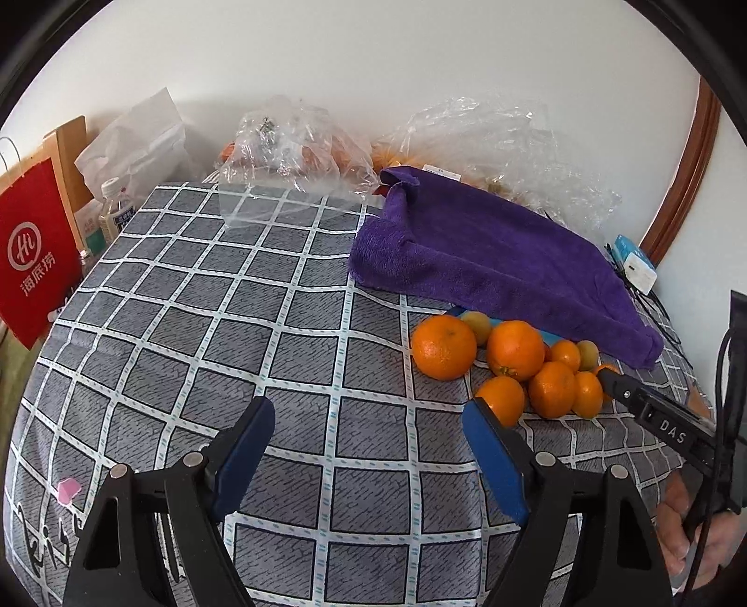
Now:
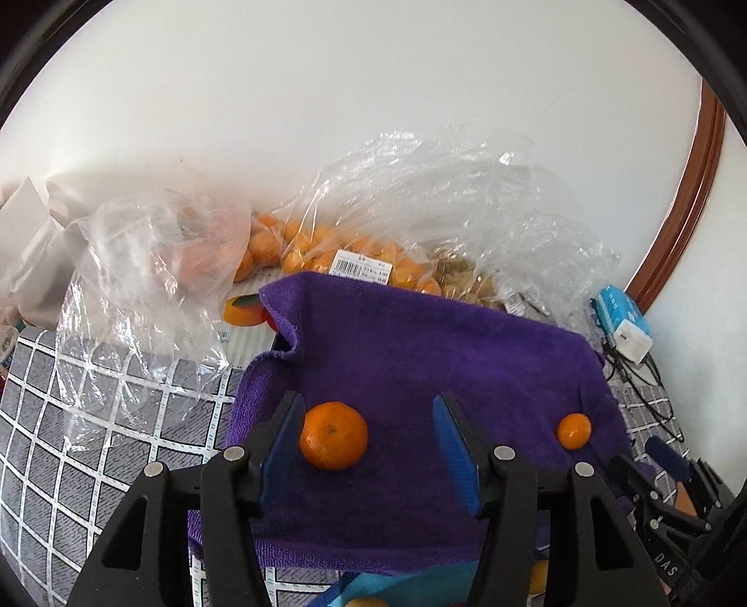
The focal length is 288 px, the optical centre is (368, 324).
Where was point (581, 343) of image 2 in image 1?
[593, 248]
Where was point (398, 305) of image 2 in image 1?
[467, 193]
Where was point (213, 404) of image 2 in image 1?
[358, 216]
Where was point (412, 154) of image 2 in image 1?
[472, 110]
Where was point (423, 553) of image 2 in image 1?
[508, 276]
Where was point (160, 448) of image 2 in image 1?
[317, 232]
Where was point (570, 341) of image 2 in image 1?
[584, 243]
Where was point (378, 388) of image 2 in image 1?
[460, 229]
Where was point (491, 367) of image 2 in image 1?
[528, 242]
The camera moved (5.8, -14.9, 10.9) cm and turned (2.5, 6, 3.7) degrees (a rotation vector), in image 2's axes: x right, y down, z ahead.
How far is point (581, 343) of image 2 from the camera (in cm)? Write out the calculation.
In image 1: (593, 248)
Lens distortion: too large to triangulate
Estimated depth: about 27.0 cm
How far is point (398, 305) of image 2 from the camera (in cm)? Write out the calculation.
In image 1: (467, 193)
Lens distortion: too large to triangulate
Estimated depth: about 24.5 cm
